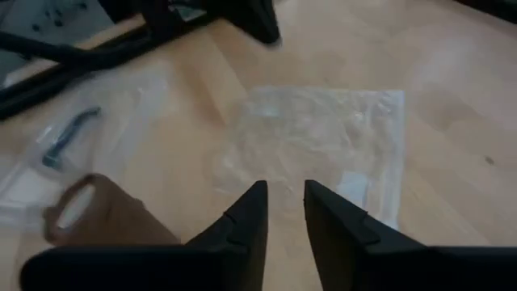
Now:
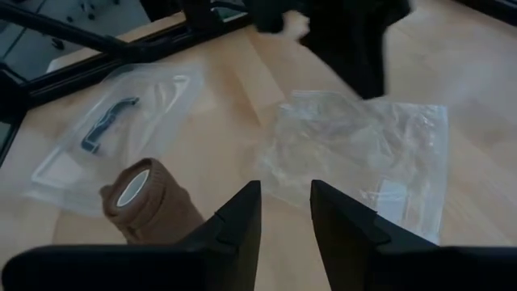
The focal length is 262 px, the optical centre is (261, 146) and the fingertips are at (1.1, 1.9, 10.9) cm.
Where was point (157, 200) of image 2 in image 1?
[102, 220]
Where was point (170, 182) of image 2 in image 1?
[119, 197]
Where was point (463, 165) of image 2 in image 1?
[419, 149]
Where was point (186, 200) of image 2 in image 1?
[140, 212]
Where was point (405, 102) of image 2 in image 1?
[364, 89]
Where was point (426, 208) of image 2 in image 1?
[385, 194]
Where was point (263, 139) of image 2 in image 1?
[228, 139]
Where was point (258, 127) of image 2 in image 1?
[223, 127]
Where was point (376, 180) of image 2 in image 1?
[337, 172]
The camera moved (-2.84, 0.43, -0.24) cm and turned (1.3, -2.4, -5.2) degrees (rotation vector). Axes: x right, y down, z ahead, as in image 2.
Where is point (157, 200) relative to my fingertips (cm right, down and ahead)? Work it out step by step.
Match in image 1: (102, 220)
Lens distortion: small
With the camera's turn undone = (102, 220) rotated by (-1.3, 2.4, 5.2) degrees = (110, 211)
Shift in x = 110 − 157 = -47 px
Pixels from centre = 110 − 261 = -151 px
Depth = (focal length × move right − pixels from centre × move ahead) / shift = (262 × (-2.84) − (-151) × (-0.24)) / (-47) = (-744.08 − 36.24) / (-47) = -780.32 / (-47) = 16.6 cm
Right of the camera = (x − centre x) × depth / focal length = (157 − 261) × 16.6 / 262 = -6.6 cm
Down from the camera = (y − centre y) × depth / focal length = (200 − 146) × 16.6 / 262 = 3.4 cm
From the fingertips = (right, down, depth) − fingertips = (-6.6, 3.4, 16.6) − (1.1, 1.9, 10.9) = (-7.7, 1.5, 5.7) cm
Is that point where the fingertips would close? no
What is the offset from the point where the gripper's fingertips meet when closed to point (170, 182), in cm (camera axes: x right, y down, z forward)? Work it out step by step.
Match in image 1: (119, 197)
Lens distortion: small
With the camera's turn undone = (119, 197) rotated by (-1.3, 2.4, 5.2) degrees = (128, 190)
Shift in x = 128 − 170 = -42 px
Pixels from centre = 128 − 261 = -133 px
Depth = (focal length × move right − pixels from centre × move ahead) / shift = (262 × (-2.84) − (-133) × (-0.24)) / (-42) = (-744.08 − 31.92) / (-42) = -776 / (-42) = 18.5 cm
Right of the camera = (x − centre x) × depth / focal length = (170 − 261) × 18.5 / 262 = -6.4 cm
Down from the camera = (y − centre y) × depth / focal length = (182 − 146) × 18.5 / 262 = 2.5 cm
From the fingertips = (right, down, depth) − fingertips = (-6.4, 2.5, 18.5) − (1.1, 1.9, 10.9) = (-7.5, 0.6, 7.6) cm
Is that point where the fingertips would close? no
